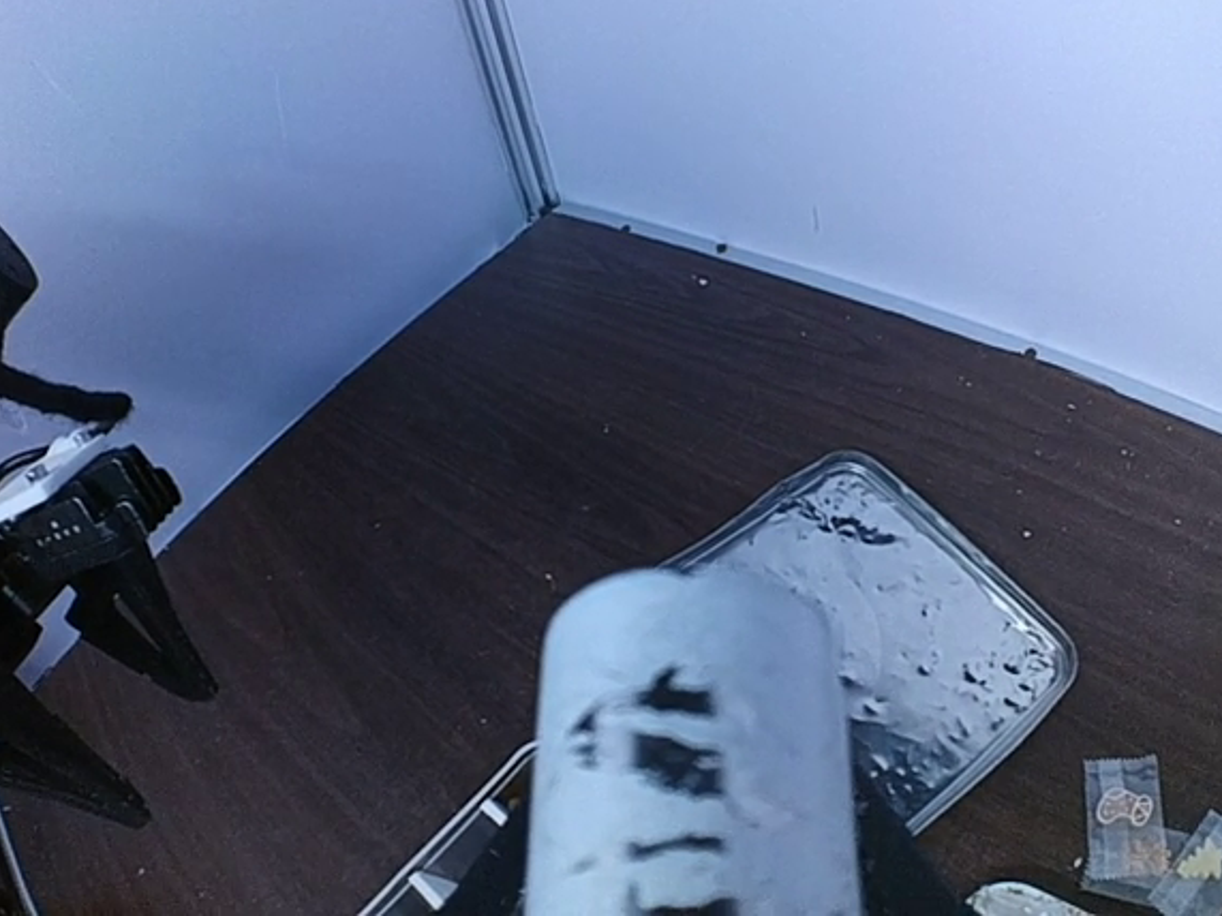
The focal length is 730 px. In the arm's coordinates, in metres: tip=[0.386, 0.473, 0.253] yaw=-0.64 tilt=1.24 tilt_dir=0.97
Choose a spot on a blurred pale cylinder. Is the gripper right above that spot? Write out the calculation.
Blurred pale cylinder: at (683, 743)
Where the gripper would land: (702, 785)
Error right in the picture ≈ 0.002 m
Error up in the picture ≈ -0.005 m (as if seen from straight overhead; perspective puts the point's pixel above the landing spot)
Picture right, in the arm's axes = (cos(yaw), sin(yaw)) = (cos(-0.64), sin(-0.64)) = (0.802, -0.597)
Picture up, in the arm's axes = (-sin(yaw), cos(yaw)) = (0.597, 0.802)
Move = error right × picture right + error up × picture up = 0.002 × (0.802, -0.597) + (-0.005) × (0.597, 0.802) = (-0.001, -0.005) m
New position = tip + move = (0.386, 0.473) + (-0.001, -0.005) = (0.385, 0.468) m
Length of the move = √((-0.001)² + (-0.005)²) = 0.005 m
Lined up (within 0.02 m)? 0.005 < 0.02, so yes
